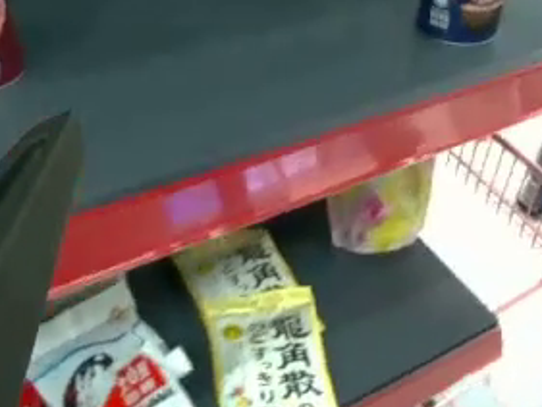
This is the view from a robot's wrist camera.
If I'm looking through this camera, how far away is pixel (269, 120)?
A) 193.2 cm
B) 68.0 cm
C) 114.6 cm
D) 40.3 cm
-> D) 40.3 cm
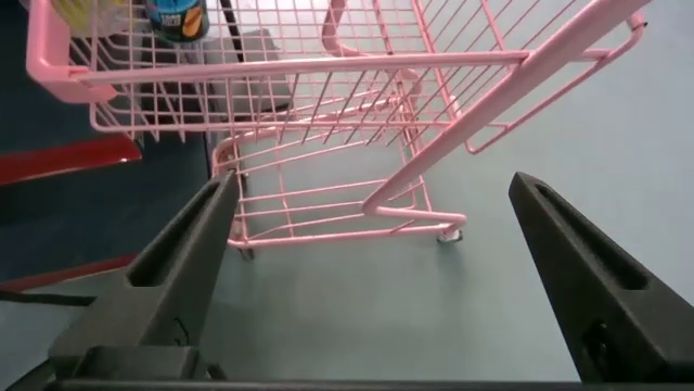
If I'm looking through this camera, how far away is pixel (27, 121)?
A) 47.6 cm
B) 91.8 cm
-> A) 47.6 cm
